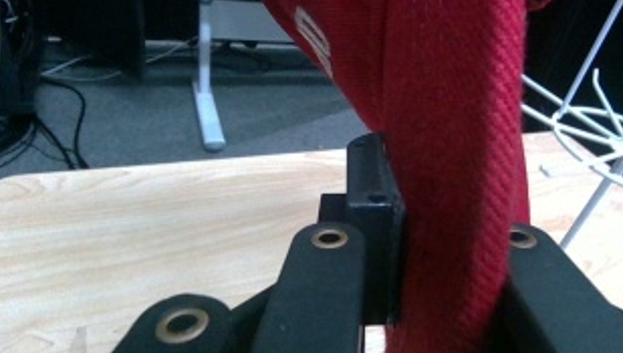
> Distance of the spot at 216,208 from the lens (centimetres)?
45.0 centimetres
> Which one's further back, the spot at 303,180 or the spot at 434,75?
the spot at 303,180
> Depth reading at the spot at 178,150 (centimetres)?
149.8 centimetres
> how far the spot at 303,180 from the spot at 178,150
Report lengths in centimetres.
108.7 centimetres
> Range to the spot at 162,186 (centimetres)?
46.3 centimetres
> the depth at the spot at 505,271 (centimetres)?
6.6 centimetres
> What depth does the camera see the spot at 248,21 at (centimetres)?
164.3 centimetres
